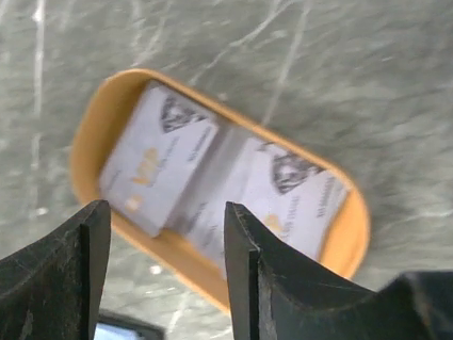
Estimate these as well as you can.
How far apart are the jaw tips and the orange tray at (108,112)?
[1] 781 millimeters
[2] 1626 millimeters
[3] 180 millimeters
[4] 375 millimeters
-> [3] 180 millimeters
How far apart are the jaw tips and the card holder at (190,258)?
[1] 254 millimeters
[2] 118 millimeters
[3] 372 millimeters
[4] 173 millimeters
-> [4] 173 millimeters
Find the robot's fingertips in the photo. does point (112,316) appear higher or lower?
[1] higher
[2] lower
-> [2] lower
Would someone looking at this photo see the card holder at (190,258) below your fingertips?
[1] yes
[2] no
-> [1] yes
